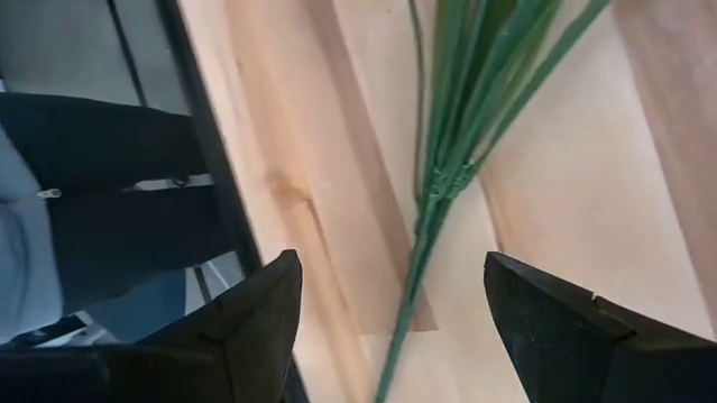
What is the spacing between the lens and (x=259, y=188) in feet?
0.647

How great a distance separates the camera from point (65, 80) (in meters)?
1.875

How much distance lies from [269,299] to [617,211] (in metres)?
0.106

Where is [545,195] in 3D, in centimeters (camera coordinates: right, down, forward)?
(6.3, -0.2, 12.0)

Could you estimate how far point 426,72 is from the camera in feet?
0.446

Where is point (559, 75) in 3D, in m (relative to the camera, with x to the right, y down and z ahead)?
(0.063, -0.040, 0.113)

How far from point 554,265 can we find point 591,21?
0.252ft

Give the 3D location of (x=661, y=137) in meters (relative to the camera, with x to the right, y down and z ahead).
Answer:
(0.086, -0.018, 0.101)

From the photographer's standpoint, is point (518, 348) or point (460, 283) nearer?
point (518, 348)

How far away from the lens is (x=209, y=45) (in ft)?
0.655

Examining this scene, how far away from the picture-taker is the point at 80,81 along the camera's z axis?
1794mm

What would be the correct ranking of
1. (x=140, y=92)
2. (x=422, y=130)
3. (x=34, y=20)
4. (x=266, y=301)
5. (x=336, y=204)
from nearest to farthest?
(x=266, y=301), (x=422, y=130), (x=336, y=204), (x=140, y=92), (x=34, y=20)

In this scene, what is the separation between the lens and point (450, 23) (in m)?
0.126

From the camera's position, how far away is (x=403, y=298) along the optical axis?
0.158 meters

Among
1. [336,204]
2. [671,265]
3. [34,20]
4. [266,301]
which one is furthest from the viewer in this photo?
[34,20]

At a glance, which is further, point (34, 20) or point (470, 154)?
point (34, 20)

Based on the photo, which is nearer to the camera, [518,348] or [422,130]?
[518,348]

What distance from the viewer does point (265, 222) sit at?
7.84 inches

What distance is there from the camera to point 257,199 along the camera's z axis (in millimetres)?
199

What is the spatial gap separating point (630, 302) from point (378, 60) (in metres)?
0.122

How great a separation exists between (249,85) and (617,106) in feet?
0.522

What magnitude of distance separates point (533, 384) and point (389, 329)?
90mm
